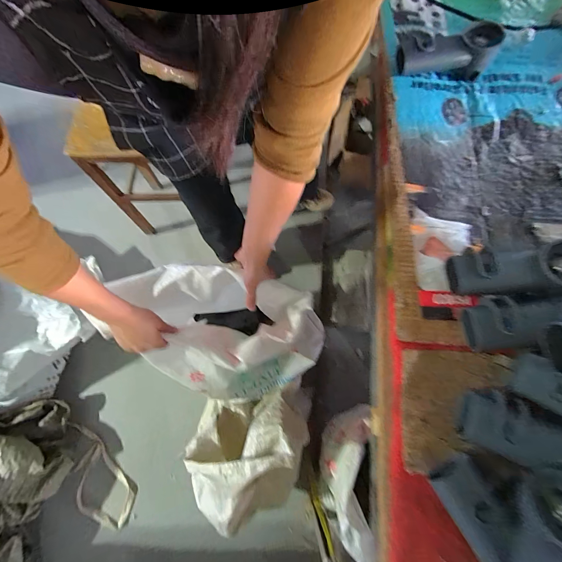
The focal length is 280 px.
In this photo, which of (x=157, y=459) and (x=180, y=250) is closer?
(x=157, y=459)

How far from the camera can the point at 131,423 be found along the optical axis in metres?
1.051

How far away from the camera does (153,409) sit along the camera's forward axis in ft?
3.631

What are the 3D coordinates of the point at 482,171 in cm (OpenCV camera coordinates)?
(32.7, -17.7, 45.0)

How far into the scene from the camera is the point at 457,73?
0.498 meters

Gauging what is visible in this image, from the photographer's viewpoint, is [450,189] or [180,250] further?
[180,250]

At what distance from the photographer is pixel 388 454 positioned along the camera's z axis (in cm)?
34.7

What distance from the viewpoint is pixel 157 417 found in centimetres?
109.7

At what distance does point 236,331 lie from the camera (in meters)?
0.645

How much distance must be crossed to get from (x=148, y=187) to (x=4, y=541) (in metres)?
1.296

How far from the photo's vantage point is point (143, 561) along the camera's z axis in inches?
40.03

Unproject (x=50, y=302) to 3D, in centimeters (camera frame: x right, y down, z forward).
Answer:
(-75.0, 7.1, 90.2)

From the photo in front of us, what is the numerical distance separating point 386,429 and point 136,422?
1045 millimetres

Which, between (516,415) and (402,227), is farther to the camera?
(402,227)

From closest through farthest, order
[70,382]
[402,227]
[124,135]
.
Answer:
[402,227] → [124,135] → [70,382]

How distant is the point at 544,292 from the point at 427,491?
0.889ft

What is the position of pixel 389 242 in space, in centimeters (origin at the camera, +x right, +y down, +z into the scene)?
(16.3, -5.8, 41.6)

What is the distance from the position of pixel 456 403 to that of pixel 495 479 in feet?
0.249

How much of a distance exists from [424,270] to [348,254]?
0.642 m

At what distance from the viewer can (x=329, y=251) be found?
118.0cm

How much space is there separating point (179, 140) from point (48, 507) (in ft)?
4.081

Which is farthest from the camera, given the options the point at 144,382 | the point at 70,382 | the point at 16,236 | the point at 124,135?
the point at 144,382

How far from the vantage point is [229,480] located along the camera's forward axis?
0.543 m
